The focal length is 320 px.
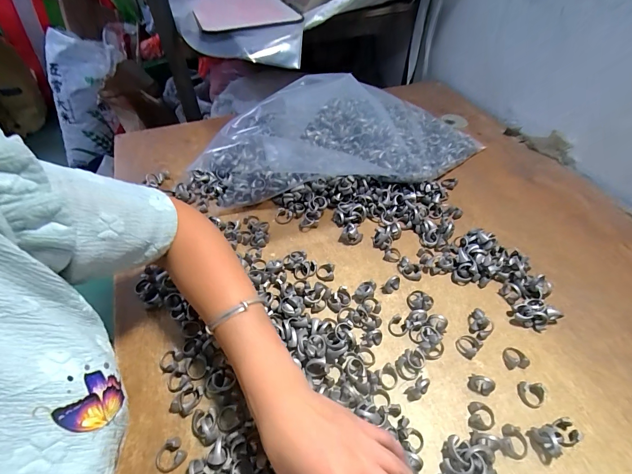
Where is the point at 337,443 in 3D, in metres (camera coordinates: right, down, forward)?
(0.016, 0.149, 0.229)

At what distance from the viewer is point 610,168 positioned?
559 mm

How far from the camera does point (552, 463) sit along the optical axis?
29.9 centimetres

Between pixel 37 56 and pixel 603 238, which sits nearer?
pixel 603 238

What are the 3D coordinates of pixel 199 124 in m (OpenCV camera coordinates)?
(-0.243, -0.234, 0.655)

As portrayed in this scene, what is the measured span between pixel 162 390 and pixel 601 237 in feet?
2.082

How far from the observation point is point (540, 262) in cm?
45.1

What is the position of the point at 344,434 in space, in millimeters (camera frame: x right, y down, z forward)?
(21, 148, 236)

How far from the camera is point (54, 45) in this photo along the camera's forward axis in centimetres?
137.4

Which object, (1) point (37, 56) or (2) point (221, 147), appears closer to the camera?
(2) point (221, 147)

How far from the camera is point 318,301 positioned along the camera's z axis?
0.401 meters

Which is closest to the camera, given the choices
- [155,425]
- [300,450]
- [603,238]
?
[300,450]

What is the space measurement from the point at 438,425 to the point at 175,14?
0.756m

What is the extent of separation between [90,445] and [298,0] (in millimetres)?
766

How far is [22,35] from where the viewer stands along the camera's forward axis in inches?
77.65

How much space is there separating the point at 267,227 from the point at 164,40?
0.515 metres

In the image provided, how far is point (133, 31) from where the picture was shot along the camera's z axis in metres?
1.252

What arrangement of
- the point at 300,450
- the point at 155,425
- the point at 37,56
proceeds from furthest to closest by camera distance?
the point at 37,56 → the point at 155,425 → the point at 300,450

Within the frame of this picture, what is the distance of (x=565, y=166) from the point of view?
0.597 m

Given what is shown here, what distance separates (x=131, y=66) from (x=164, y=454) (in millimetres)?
1385

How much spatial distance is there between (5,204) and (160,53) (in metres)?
1.055

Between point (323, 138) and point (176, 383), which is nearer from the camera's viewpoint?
point (176, 383)

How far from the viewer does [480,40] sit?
2.475ft
